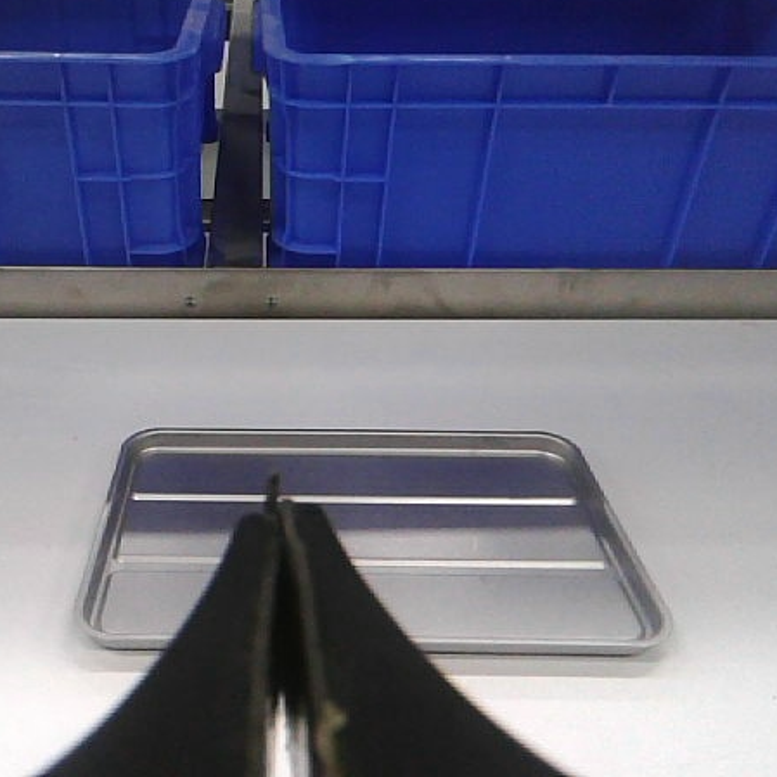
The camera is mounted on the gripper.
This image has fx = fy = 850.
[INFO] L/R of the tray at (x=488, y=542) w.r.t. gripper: Right
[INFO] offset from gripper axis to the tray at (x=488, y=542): Right by 3.9 inches / down by 5.8 inches
